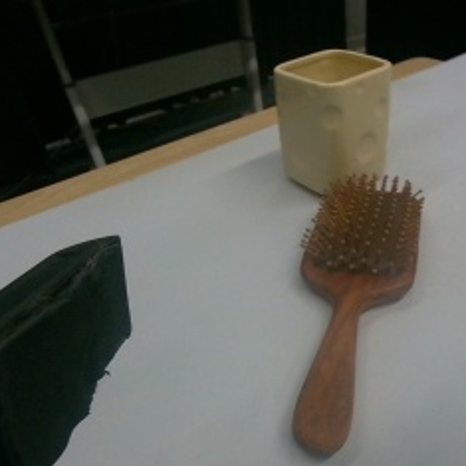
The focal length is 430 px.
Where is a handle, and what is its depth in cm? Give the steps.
Location: (326, 395)
Endpoints: (308, 373), (353, 380)
Apparent size = √((353 - 308)² + (380 - 373)²) = 46 px
Real size ≈ 2.5 cm
Depth = focal length · real size / apparent size = 430 · 2.5 / 46 = 23.4 cm
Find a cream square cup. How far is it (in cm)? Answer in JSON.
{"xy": [342, 94], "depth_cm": 34.3}
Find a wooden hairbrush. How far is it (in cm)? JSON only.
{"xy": [361, 236], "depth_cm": 31.8}
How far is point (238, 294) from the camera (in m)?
0.319
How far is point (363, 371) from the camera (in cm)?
26.1
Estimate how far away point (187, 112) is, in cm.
222.7
